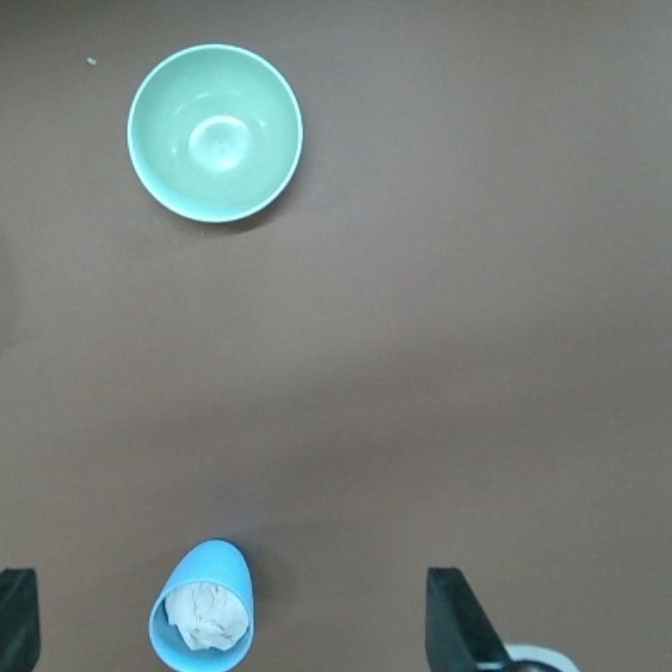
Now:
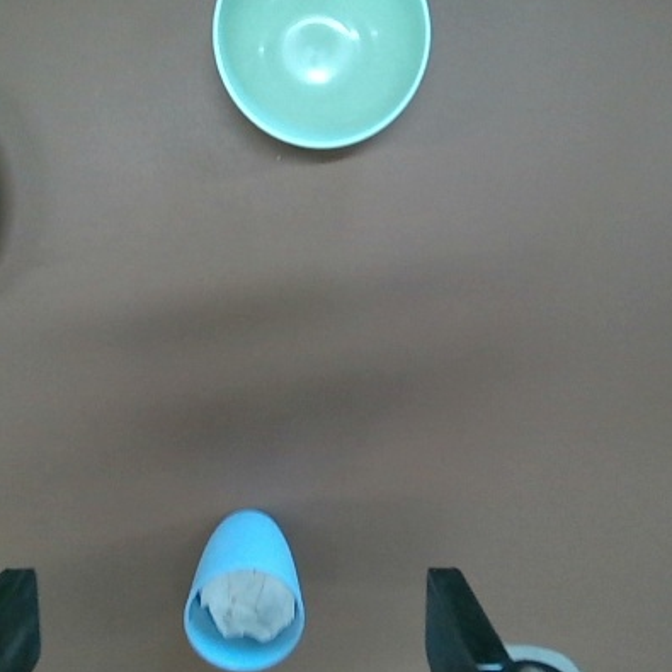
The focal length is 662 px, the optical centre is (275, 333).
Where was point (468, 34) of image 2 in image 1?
[345, 115]
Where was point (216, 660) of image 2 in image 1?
[182, 669]
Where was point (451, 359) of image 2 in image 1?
[372, 386]
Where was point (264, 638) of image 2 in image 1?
[226, 648]
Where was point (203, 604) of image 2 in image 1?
[171, 622]
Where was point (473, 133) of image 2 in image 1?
[361, 193]
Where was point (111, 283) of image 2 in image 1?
[75, 352]
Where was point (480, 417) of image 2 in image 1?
[406, 435]
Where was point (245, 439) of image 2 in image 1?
[202, 475]
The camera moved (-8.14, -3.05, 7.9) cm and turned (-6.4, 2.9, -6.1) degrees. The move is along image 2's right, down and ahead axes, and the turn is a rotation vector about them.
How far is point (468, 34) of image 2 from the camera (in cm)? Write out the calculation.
In image 1: (345, 115)
Lens distortion: small
Without the rotation = (345, 115) rotated by (6.4, -2.9, 6.1) degrees = (341, 38)
Shift in x = 341 - 468 = -127 px
Pixels from centre = 341 - 275 = 66 px
Depth = (focal length × move right - pixels from centre × move ahead) / shift = (662 × (-8.14) - 66 × 7.9) / (-127) = (-5388.68 - 521.4) / (-127) = -5910.08 / (-127) = 46.5 cm
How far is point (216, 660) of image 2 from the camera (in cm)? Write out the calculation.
In image 1: (182, 669)
Lens distortion: small
Without the rotation = (182, 669) rotated by (6.4, -2.9, 6.1) degrees = (123, 571)
Shift in x = 123 - 216 = -93 px
Pixels from centre = 123 - 275 = -152 px
Depth = (focal length × move right - pixels from centre × move ahead) / shift = (662 × (-8.14) - (-152) × 7.9) / (-93) = (-5388.68 - (-1200.8)) / (-93) = -4187.88 / (-93) = 45.0 cm
